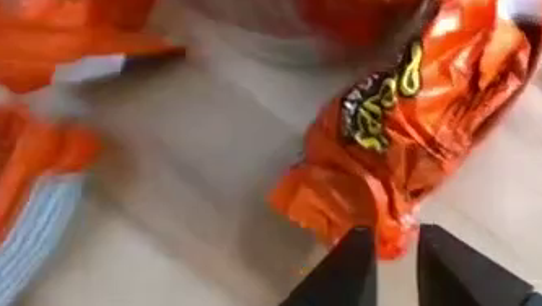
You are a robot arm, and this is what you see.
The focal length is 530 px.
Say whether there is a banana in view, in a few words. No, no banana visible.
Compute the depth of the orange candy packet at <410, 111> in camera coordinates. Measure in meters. 0.094 metres
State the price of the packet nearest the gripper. The photo doesn't show what the packet costs, so I can't tell.
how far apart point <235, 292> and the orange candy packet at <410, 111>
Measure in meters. 0.067 metres
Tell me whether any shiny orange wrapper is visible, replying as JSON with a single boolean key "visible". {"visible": true}
